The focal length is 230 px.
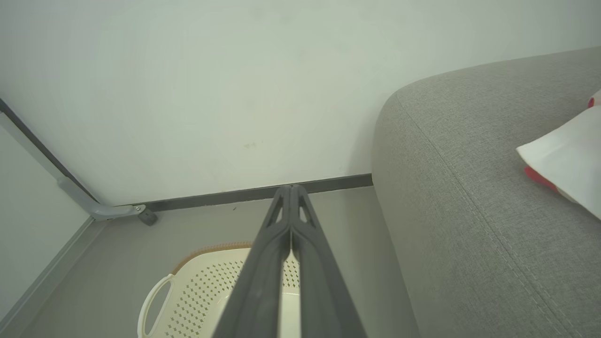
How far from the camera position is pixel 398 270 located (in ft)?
1.721

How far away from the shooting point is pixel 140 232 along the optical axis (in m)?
0.824

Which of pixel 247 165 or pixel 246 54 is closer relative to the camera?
pixel 246 54

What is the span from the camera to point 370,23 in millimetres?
450

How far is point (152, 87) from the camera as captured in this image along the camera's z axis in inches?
22.67

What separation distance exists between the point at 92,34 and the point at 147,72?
131 mm

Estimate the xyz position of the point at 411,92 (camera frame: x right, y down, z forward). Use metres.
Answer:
(0.196, -0.166, 0.410)

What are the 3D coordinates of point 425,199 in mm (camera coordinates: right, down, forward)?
(152, 16, 282)

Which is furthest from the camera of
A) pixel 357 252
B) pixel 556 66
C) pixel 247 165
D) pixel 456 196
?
pixel 247 165

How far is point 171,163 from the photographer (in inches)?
28.89

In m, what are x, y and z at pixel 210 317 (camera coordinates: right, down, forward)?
(-0.204, 0.299, 0.525)

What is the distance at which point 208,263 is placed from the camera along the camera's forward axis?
19.72 inches

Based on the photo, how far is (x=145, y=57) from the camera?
52.9 cm

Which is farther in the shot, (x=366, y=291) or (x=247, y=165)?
(x=247, y=165)

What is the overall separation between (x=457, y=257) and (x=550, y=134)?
13.0 centimetres

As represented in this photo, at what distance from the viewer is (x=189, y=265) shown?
1.585 ft

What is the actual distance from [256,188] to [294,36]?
0.457 m

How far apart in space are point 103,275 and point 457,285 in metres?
0.930

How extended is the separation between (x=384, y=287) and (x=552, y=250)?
387mm

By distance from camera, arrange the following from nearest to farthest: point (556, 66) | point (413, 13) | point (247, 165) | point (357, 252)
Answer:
point (556, 66)
point (413, 13)
point (357, 252)
point (247, 165)

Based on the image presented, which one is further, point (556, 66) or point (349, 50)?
point (349, 50)

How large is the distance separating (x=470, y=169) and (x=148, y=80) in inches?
26.85

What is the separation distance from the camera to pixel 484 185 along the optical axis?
0.221 meters
